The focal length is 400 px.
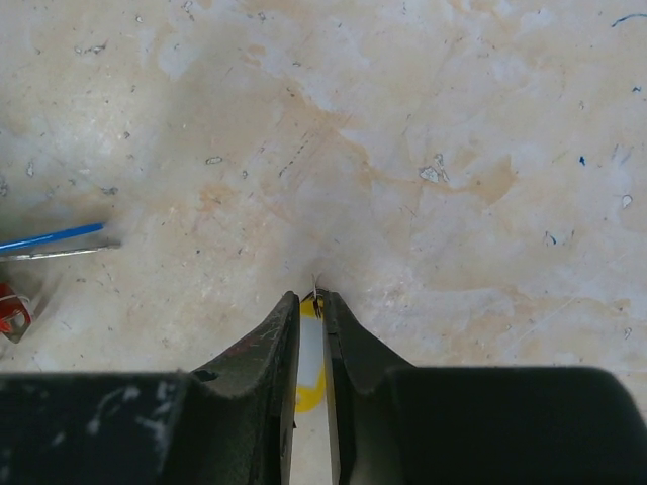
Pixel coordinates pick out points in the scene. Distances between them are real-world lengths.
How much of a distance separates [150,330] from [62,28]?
12.1 centimetres

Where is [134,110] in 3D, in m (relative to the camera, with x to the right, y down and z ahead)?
(-0.073, -0.052, 0.152)

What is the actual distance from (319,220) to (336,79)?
0.183 ft

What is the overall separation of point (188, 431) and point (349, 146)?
0.138 metres

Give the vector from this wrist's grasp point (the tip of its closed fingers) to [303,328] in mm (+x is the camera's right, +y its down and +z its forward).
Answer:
(-4, 14, 14)

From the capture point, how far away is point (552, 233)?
163mm

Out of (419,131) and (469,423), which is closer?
(469,423)

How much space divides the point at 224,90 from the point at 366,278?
3.65 inches

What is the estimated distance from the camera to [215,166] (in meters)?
0.155

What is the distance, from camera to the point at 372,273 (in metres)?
0.162

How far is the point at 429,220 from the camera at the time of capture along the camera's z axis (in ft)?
0.528

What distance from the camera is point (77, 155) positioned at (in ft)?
0.502

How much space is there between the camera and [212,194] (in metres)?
0.156

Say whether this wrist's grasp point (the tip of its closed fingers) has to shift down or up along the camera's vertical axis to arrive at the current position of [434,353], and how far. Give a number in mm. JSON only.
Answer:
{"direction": "down", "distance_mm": 25}

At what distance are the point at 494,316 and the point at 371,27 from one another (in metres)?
0.127

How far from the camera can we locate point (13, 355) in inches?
6.25

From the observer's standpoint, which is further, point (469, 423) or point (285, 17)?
point (285, 17)

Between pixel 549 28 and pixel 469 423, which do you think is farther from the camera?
pixel 549 28

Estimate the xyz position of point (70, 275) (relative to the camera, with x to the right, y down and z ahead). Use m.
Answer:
(-0.101, 0.012, 0.157)

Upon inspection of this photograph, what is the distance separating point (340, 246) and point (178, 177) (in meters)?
0.069

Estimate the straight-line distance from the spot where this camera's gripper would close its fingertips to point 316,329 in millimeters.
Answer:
20

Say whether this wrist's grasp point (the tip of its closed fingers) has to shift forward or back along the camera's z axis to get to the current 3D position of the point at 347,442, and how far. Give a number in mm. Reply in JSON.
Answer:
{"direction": "back", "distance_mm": 88}

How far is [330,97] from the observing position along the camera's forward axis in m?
0.155

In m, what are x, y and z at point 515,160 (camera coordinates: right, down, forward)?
(0.078, -0.035, 0.160)

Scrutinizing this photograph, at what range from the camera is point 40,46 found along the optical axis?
0.149 m
